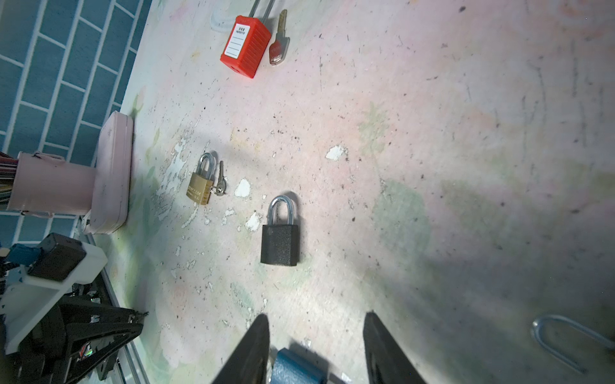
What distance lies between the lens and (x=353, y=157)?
0.150 m

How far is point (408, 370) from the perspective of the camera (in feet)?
0.209

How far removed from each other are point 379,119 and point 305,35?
0.112 m

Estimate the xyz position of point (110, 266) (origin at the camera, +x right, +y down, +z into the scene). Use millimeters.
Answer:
(-358, 108, 381)

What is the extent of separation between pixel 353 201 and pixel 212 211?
0.161m

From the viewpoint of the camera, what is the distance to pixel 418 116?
5.15 inches

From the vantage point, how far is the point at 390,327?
12.3cm

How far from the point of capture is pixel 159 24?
16.25 inches

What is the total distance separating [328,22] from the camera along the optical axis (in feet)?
0.593

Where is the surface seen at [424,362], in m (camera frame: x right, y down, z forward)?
(0.058, 0.078, 0.112)

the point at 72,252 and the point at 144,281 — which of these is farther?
the point at 144,281

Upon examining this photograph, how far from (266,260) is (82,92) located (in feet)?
2.036

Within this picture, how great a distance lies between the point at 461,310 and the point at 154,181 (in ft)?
1.280

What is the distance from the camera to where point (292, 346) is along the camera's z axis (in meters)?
0.157

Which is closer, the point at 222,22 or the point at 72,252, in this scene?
the point at 72,252

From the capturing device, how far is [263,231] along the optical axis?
0.173m

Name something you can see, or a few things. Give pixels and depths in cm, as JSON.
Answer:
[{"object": "small key", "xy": [221, 176], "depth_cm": 23.2}, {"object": "brass padlock", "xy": [199, 191], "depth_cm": 23.6}]
